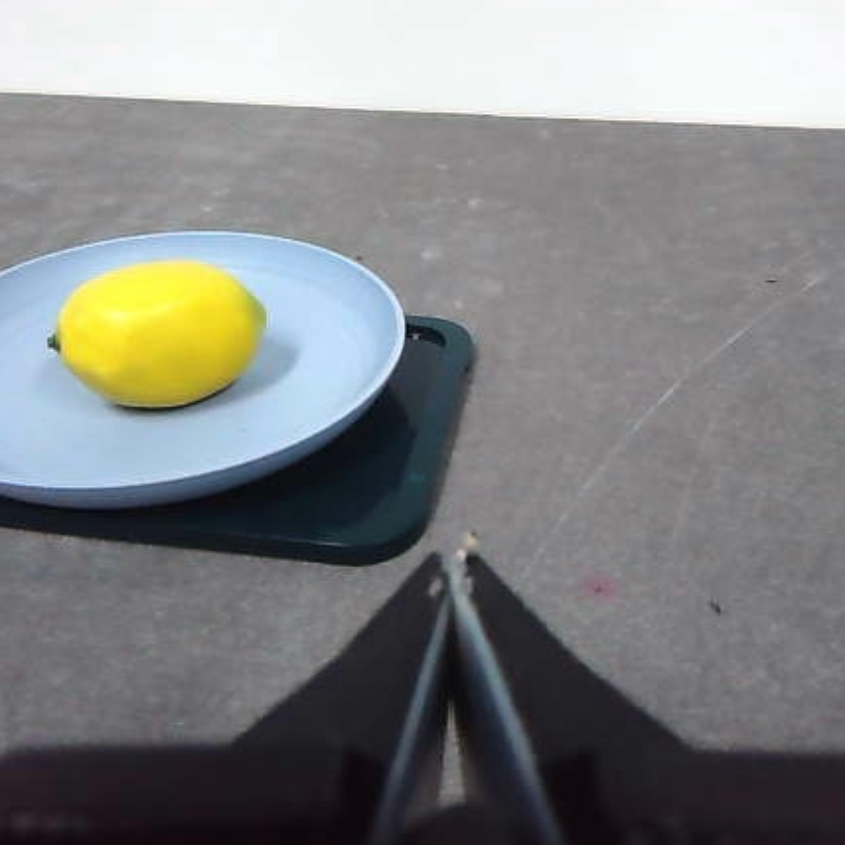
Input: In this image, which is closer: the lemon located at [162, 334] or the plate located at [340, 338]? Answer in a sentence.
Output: When the lemon located at [162, 334] and the plate located at [340, 338] are compared by distance to the camera, the closer is the lemon.
